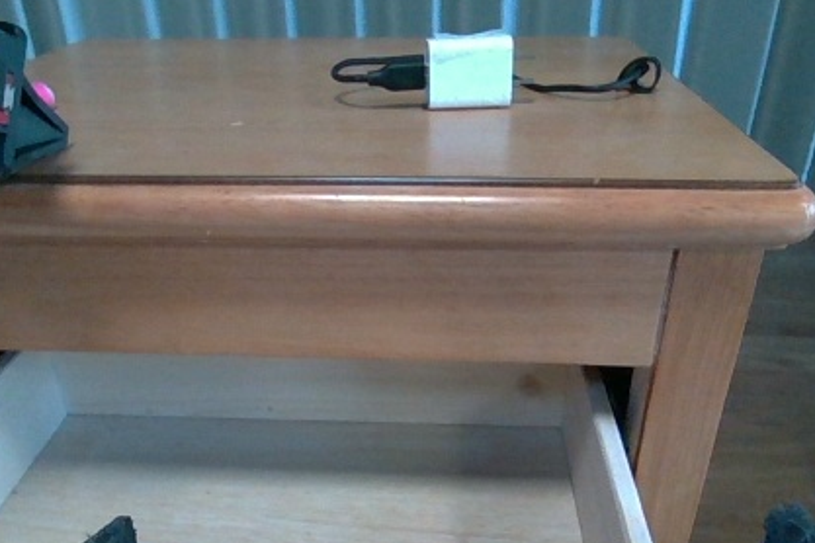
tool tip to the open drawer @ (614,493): 27.4 centimetres
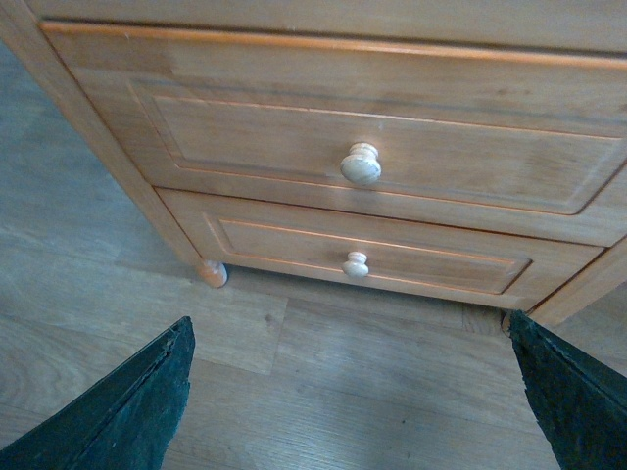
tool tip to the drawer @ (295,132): 17.3 centimetres
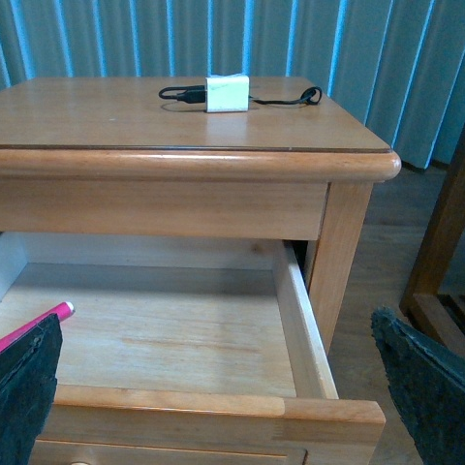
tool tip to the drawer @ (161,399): 15.1 centimetres
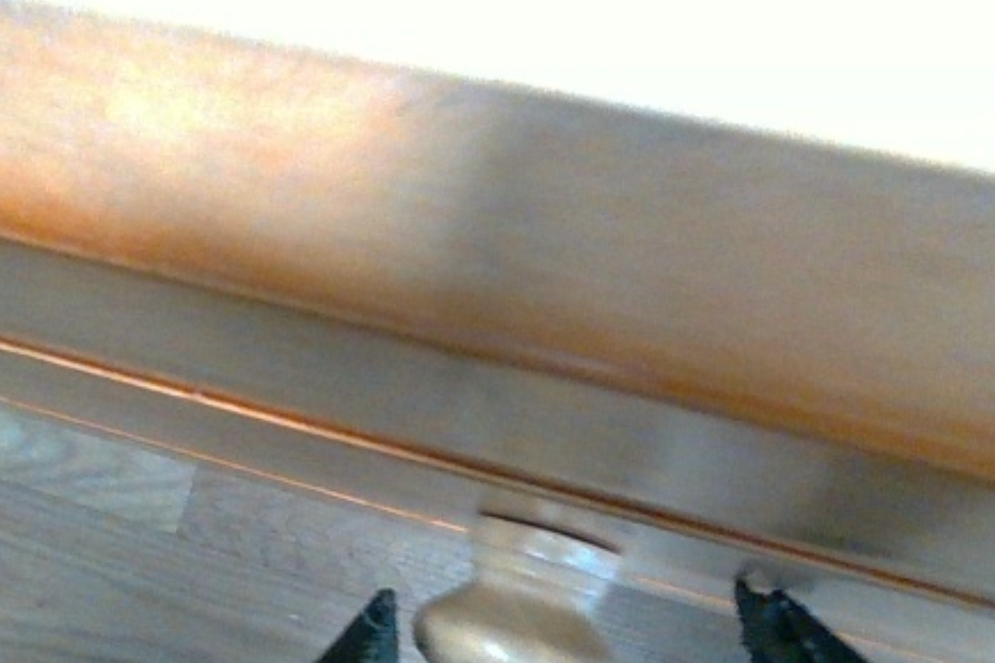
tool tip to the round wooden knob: 0.6 centimetres
